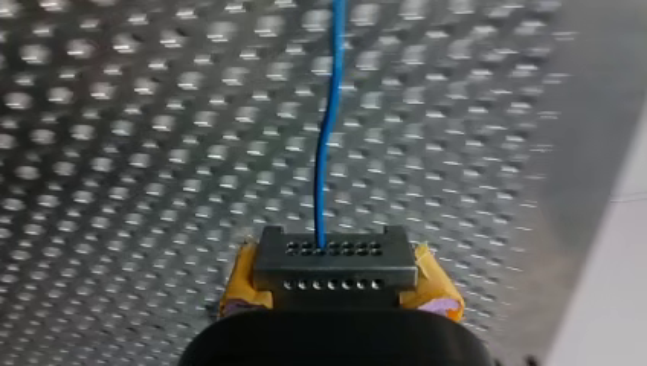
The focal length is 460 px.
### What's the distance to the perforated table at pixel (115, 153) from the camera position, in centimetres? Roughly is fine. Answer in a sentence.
I'd say 23 centimeters.

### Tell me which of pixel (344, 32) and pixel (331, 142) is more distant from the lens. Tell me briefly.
Looks like pixel (331, 142).

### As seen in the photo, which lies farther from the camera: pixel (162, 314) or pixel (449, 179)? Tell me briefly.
Probably pixel (162, 314).

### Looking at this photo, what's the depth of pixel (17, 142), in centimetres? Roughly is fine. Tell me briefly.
About 22 centimeters.

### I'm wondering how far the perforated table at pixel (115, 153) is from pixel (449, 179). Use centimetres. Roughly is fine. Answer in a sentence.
They're about 17 centimeters apart.

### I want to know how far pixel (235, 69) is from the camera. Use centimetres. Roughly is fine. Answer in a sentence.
That's 20 centimeters.

